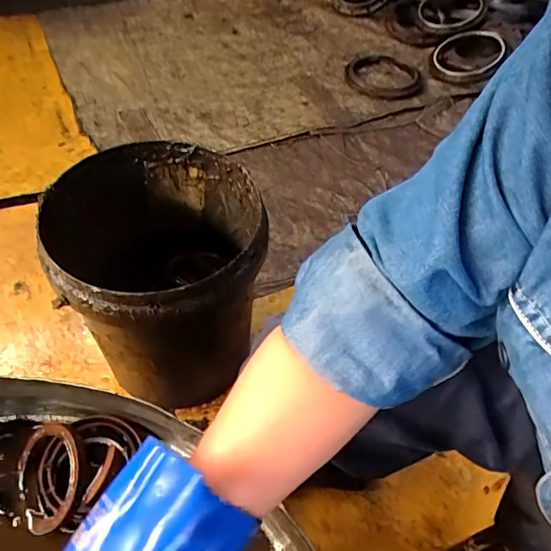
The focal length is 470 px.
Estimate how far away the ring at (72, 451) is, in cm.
40.8
